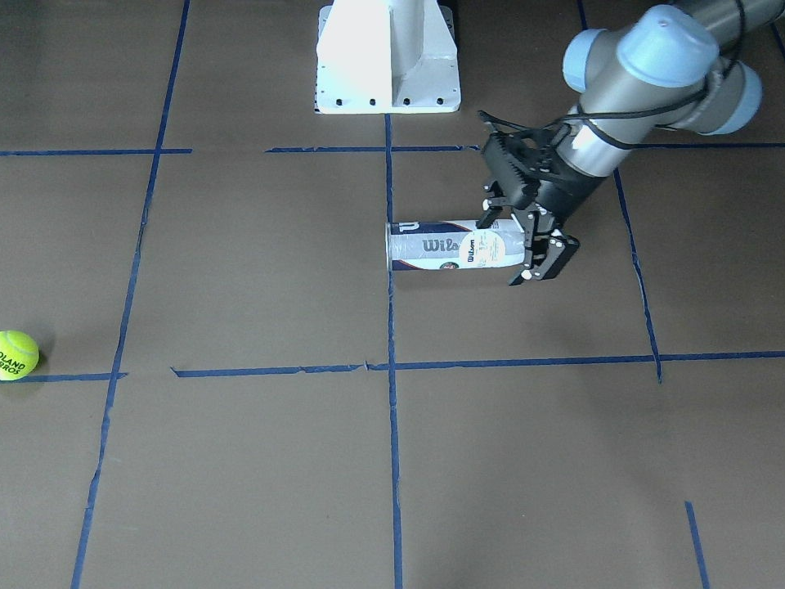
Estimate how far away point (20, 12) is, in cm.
108.2
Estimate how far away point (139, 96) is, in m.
1.017
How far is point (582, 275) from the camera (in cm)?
91.3
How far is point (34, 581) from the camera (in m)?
0.701
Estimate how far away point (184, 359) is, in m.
0.821
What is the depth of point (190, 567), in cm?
71.4
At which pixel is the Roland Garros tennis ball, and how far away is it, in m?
(10, 355), 0.758 m
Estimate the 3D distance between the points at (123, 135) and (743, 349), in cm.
108.4
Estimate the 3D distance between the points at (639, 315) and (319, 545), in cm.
57.7
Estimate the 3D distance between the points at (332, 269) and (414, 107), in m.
0.349
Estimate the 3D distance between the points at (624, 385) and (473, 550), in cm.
32.3
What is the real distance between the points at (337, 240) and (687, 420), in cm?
59.7
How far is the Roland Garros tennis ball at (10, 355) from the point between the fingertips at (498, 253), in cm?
66.6
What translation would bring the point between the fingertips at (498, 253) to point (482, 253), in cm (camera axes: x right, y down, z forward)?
-0.9, -1.0, 12.8
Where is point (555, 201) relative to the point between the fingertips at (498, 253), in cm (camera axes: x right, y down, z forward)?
4.8, -4.6, -11.5
